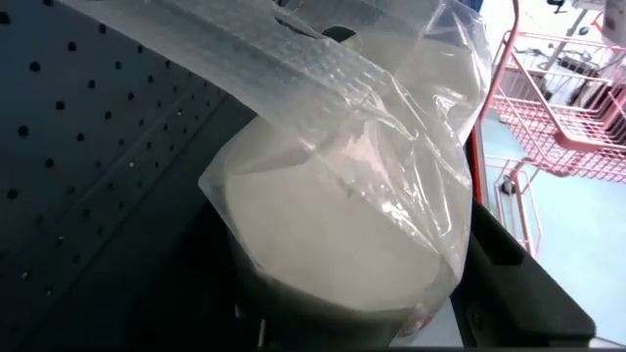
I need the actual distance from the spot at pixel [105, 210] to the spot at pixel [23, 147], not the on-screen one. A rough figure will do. 8 centimetres
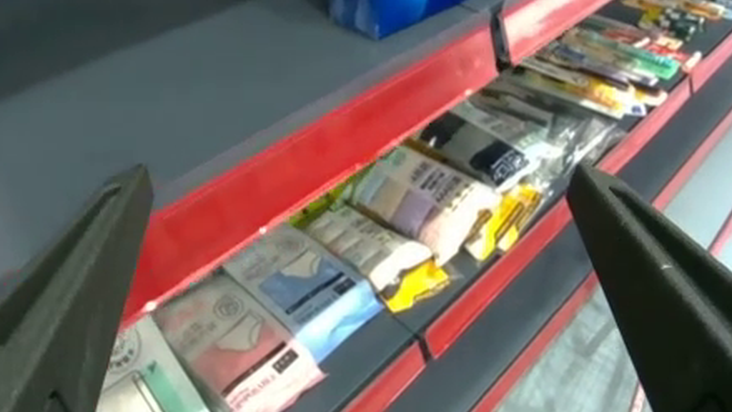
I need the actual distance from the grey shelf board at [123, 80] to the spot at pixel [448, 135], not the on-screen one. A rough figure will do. 59 centimetres
